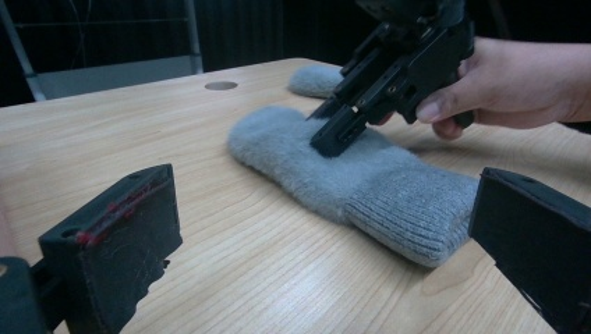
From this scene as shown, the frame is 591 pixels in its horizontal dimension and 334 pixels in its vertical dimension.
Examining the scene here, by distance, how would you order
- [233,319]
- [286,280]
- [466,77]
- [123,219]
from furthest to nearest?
[466,77] → [286,280] → [233,319] → [123,219]

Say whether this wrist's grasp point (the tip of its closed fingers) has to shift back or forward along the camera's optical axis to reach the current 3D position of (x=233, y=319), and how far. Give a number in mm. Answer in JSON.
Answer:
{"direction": "forward", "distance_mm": 26}

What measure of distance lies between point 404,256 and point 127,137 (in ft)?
0.919

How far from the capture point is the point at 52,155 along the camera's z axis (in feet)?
0.883

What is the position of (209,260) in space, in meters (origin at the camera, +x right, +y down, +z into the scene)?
(-0.048, 0.053, 0.170)

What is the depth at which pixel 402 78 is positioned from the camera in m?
0.201

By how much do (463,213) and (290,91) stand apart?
0.330m

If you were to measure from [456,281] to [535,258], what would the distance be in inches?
4.02

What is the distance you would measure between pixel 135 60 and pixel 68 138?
936mm

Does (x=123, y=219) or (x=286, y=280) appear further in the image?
(x=286, y=280)

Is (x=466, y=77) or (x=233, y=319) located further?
(x=466, y=77)

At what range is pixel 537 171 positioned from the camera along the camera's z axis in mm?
262

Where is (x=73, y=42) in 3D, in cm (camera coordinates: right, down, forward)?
(-72.4, -40.7, 97.6)

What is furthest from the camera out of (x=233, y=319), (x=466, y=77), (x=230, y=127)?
(x=230, y=127)

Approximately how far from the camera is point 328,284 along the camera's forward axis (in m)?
0.158

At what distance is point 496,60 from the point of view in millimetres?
216

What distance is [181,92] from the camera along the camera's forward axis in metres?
0.434

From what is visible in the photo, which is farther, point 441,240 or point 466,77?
point 466,77

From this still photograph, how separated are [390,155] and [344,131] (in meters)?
0.041

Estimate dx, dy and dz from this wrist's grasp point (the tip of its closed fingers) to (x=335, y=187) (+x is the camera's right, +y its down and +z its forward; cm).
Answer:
(1.6, 0.6, 8.6)

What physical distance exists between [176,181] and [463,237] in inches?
7.97

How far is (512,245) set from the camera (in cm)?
7.7

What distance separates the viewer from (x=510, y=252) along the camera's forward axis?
7.8cm

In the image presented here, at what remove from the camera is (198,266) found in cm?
16.6

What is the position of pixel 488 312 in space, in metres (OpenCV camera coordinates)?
(0.093, 0.070, 0.145)

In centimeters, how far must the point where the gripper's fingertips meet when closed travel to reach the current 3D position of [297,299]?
6.9

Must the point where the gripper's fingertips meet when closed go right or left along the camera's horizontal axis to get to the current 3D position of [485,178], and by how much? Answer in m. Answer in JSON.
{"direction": "right", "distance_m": 0.044}
